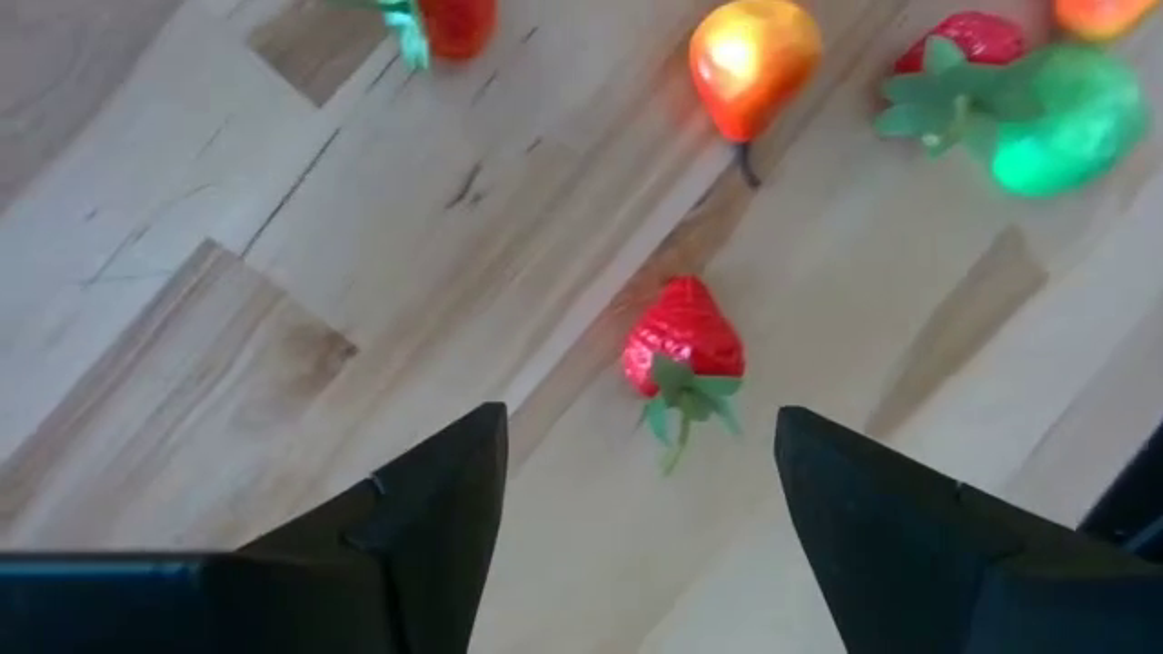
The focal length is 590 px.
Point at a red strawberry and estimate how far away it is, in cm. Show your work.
Position in the image: (684, 346)
Opposite edges: (639, 388), (741, 346)
Span in pixels = sqrt((741 - 639)**2 + (388 - 346)**2) = 110 px
Real span ~ 2.9 cm
Distance from the camera = focal length * real span / span in pixels = 590 * 2.9 / 110 = 15.6 cm
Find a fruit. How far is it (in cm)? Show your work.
Position in the image: (756, 44)
Opposite edges: (690, 54), (787, 102)
Span in pixels = sqrt((787 - 690)**2 + (102 - 54)**2) = 108 px
Real span ~ 2.7 cm
Distance from the camera = focal length * real span / span in pixels = 590 * 2.7 / 108 = 14.8 cm
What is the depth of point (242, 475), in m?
0.148
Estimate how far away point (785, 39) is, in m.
0.139
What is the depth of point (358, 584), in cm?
5.2
